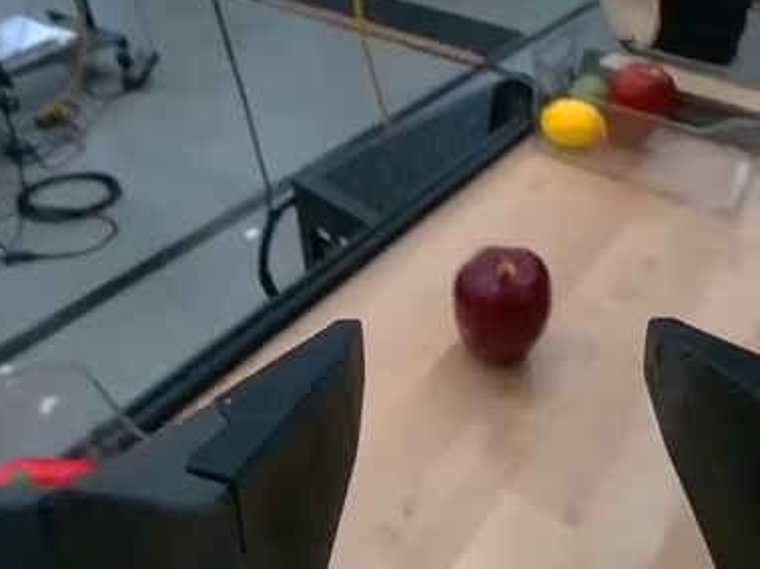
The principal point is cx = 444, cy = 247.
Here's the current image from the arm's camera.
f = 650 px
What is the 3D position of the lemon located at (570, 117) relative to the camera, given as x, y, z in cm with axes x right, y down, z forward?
(13.7, -14.0, 70.0)
